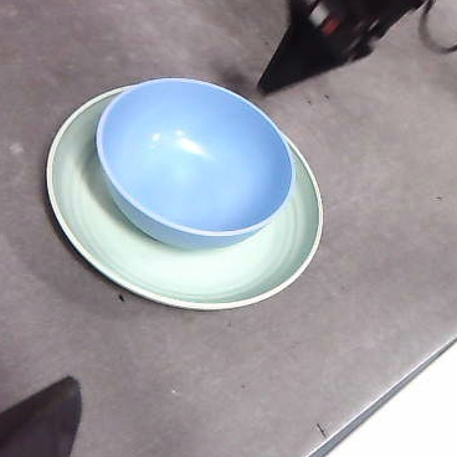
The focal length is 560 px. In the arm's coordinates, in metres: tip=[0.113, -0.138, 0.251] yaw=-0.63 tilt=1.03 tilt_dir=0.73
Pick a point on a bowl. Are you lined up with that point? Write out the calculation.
Bowl: pixel (194, 155)
Spot straight below the gripper: below the image
Offset right in the image ≈ -0.008 m
Offset up in the image ≈ 0.278 m
Image right, in the arm's axes = (cos(yaw), sin(yaw)) = (cos(-0.63), sin(-0.63)) = (0.808, -0.589)
Image up, in the arm's axes = (-sin(yaw), cos(yaw)) = (0.589, 0.808)
Move = offset right × image right + offset up × image up = -0.008 × (0.808, -0.589) + 0.278 × (0.589, 0.808) = (0.157, 0.229) m
New position = tip + move = (0.113, -0.138) + (0.157, 0.229) = (0.270, 0.091) m
Length of the move = √(0.157² + 0.229²) = 0.278 m
Lined up (within 0.02 m)? 0.278 ≥ 0.02, so no
